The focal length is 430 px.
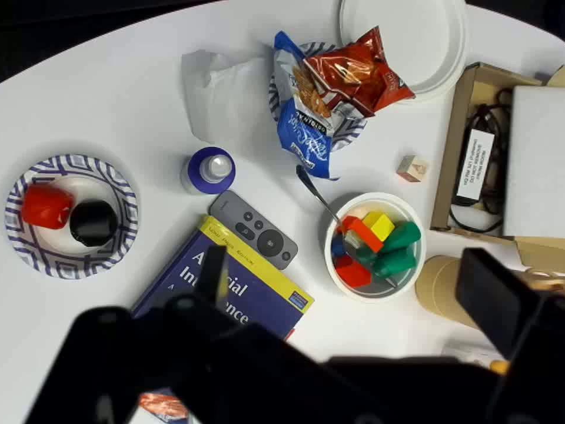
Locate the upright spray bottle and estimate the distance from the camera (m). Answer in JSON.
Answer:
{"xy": [210, 171], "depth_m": 0.404}

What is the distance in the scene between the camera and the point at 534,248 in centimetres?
70.3

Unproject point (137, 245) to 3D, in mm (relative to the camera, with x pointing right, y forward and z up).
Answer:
(-195, 569, -45)

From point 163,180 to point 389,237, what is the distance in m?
0.330

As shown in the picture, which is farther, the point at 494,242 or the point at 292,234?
the point at 494,242

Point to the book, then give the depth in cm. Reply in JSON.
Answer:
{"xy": [258, 300], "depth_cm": 57.3}

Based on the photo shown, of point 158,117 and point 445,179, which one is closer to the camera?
point 158,117

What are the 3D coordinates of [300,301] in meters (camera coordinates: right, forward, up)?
(0.024, 0.590, -0.122)

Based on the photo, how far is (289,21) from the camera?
2.028 feet

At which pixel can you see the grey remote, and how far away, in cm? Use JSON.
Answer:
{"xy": [255, 229], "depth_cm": 60.9}

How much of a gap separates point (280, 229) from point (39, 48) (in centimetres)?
96.9

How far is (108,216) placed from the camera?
1.683 feet

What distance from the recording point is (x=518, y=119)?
677 mm

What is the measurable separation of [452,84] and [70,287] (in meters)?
0.629

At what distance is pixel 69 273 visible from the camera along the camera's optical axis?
511 millimetres

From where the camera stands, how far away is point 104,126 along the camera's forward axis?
1.809ft

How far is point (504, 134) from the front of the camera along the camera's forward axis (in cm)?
70.5

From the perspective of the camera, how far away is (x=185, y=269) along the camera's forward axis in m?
0.543

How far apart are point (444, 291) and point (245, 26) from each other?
0.468 metres
